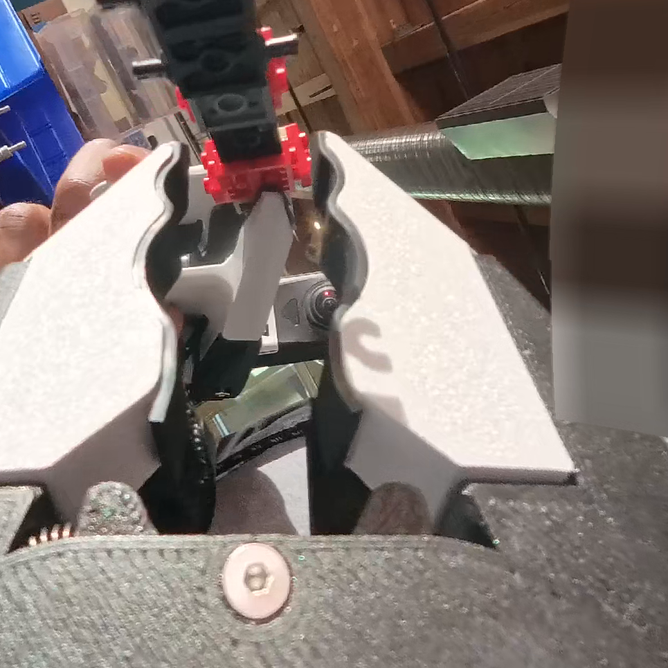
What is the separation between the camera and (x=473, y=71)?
3557 millimetres

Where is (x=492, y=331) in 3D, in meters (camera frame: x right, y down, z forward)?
(0.022, -0.002, 0.087)

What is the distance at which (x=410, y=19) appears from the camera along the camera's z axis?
3.894 metres

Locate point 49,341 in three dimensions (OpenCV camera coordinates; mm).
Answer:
(-40, 1, 76)

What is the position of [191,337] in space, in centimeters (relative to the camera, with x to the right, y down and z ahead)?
(-5.4, -0.1, 21.0)

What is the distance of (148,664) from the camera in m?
0.051

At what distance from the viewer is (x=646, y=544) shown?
6.8cm

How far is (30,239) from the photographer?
196 mm

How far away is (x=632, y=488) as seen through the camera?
0.072 m

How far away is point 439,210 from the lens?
4.431 meters

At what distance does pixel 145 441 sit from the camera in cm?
7.3

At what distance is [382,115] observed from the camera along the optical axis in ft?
13.256
